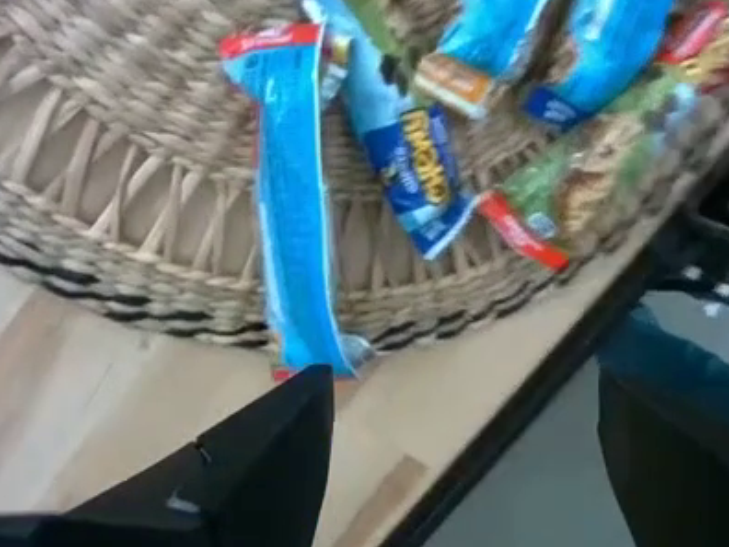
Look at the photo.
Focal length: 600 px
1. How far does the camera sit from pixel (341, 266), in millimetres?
232 millimetres
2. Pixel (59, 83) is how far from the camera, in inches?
7.6 inches
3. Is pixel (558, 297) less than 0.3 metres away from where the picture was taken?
Yep
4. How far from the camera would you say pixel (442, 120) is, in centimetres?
20.6 centimetres
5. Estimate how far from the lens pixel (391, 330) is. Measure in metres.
0.244 metres
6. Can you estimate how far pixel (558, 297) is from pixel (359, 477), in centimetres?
12.1 centimetres
